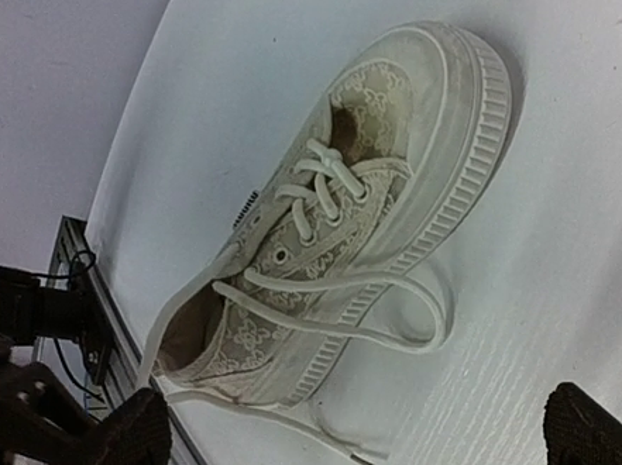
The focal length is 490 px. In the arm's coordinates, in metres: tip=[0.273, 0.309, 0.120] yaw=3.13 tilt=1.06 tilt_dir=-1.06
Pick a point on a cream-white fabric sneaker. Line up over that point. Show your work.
Cream-white fabric sneaker: at (391, 158)
Where the gripper would land: (560, 374)
Offset right in the picture ≈ -0.048 m
Offset up in the picture ≈ 0.096 m
Picture right, in the arm's axes = (cos(yaw), sin(yaw)) = (cos(3.13), sin(3.13)) = (-1.000, 0.012)
Picture up, in the arm's axes = (-sin(yaw), cos(yaw)) = (-0.012, -1.000)
Move = offset right × picture right + offset up × picture up = -0.048 × (-1.000, 0.012) + 0.096 × (-0.012, -1.000) = (0.047, -0.097) m
Goal = tip + move = (0.273, 0.309) + (0.047, -0.097) = (0.320, 0.212) m
Length of the move = √(0.047² + (-0.097)²) = 0.108 m
Lined up before moving (within 0.02 m)? 0.108 ≥ 0.02, so no
